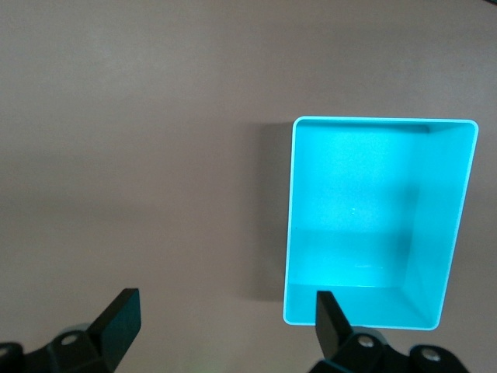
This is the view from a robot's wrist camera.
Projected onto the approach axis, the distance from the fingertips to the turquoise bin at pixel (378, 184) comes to 34.6 cm.
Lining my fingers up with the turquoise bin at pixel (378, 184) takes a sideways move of 23.1 cm right.
